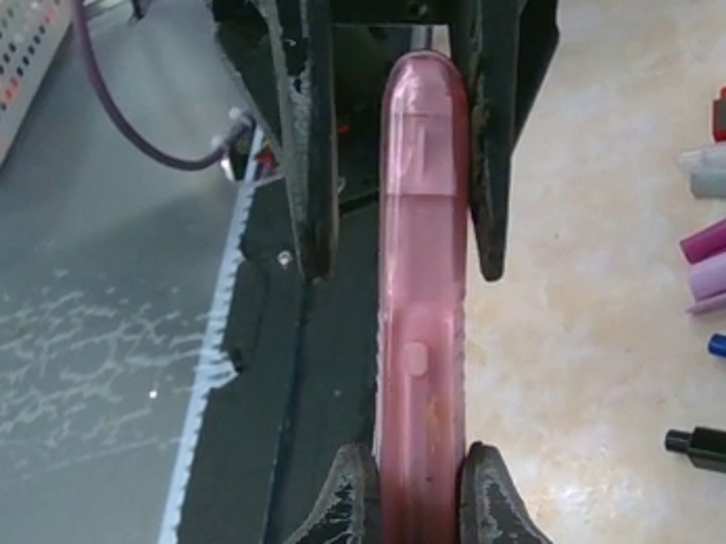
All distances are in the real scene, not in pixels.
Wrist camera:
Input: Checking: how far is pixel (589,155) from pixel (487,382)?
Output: 140 millimeters
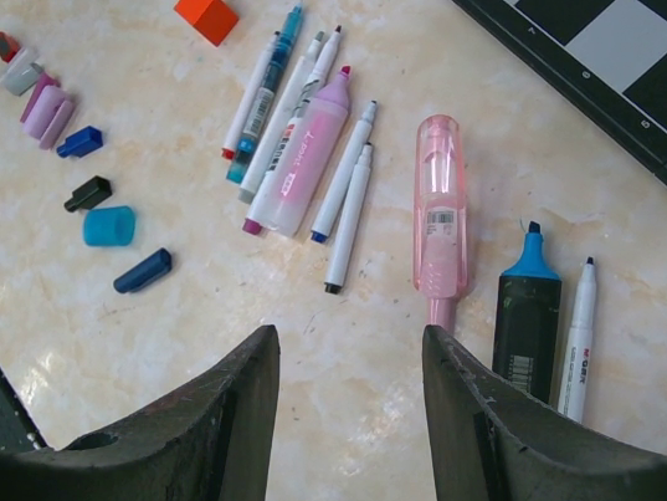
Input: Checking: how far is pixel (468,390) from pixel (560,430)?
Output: 20 millimeters
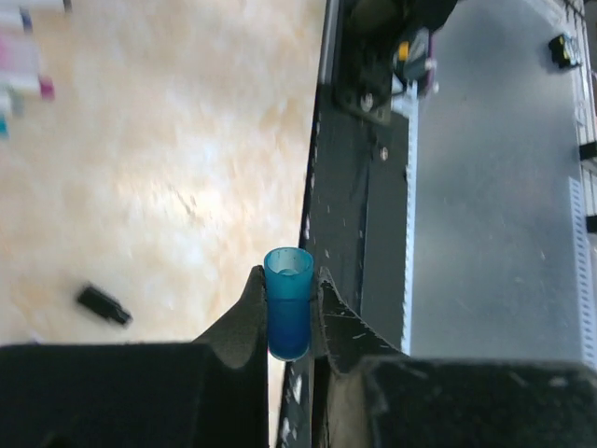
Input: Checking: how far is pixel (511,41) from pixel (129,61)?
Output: 570 millimeters
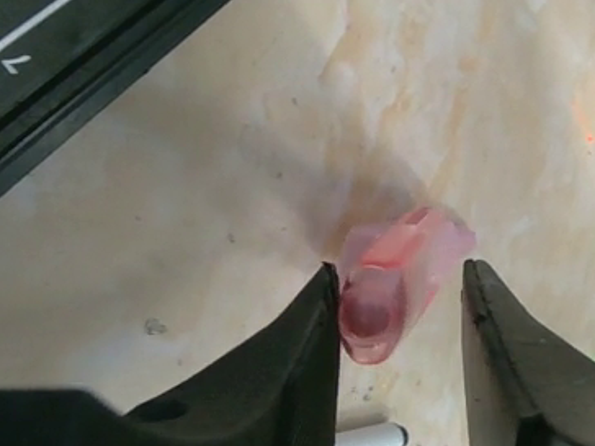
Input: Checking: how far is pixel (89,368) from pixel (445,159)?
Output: 124 millimeters
